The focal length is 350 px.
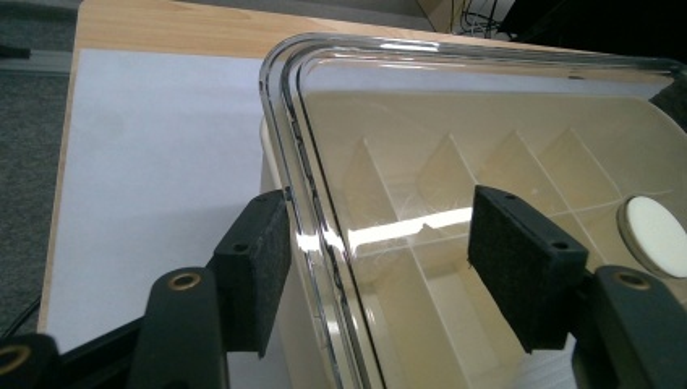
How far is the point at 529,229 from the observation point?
77 mm

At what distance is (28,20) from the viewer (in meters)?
0.989

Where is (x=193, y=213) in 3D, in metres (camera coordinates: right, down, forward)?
(-0.081, 0.010, 0.189)

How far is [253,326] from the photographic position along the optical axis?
0.237ft

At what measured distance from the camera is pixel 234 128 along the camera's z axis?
0.746 ft

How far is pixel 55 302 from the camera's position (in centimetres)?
14.9

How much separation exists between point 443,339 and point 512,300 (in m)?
0.071

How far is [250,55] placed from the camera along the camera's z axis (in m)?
0.293

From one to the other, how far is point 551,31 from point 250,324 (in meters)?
1.576

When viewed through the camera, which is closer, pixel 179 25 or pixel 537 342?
pixel 537 342

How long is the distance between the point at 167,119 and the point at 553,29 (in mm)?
1485

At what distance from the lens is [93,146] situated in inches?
7.54

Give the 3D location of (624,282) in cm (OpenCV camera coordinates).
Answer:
(5.1, 1.6, 6.3)

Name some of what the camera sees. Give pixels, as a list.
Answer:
- clear lid (486,122)

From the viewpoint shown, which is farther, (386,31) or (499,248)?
(386,31)

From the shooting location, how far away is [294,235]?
9.0 centimetres

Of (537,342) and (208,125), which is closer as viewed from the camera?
(537,342)

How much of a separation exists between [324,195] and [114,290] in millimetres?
124
